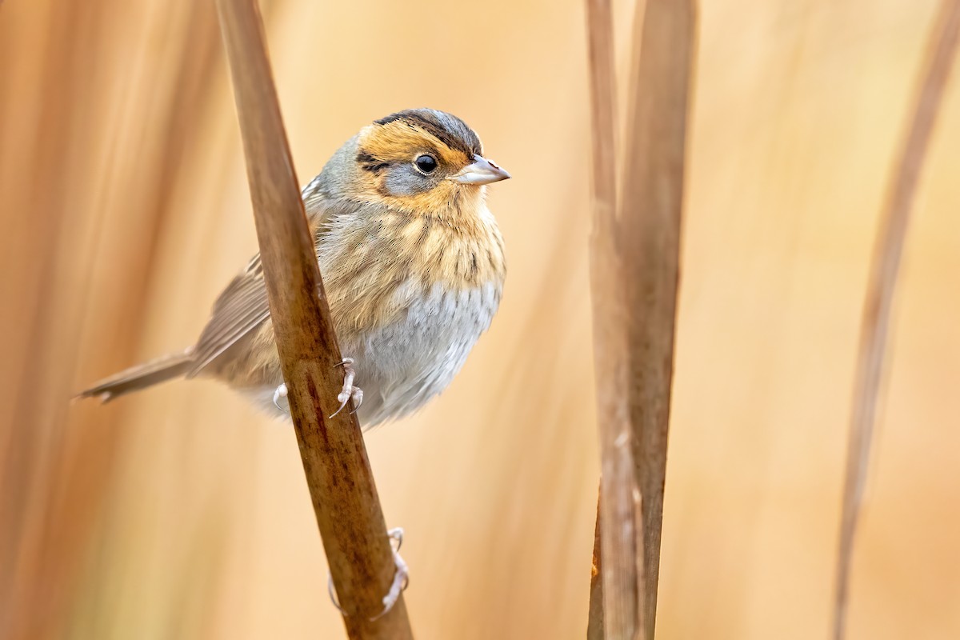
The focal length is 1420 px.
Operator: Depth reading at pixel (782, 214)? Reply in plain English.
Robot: Roughly 0.327 m from the viewpoint.
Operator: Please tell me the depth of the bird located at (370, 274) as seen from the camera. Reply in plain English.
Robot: It's about 0.323 m away.
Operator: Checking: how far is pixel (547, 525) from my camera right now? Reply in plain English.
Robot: Depth: 0.320 m.
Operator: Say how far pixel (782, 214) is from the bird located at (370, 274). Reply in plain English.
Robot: Straight line: 0.096 m.
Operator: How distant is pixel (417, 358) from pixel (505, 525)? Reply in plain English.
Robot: It comes to 0.043 m.
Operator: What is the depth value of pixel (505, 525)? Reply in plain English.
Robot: Approximately 0.318 m.
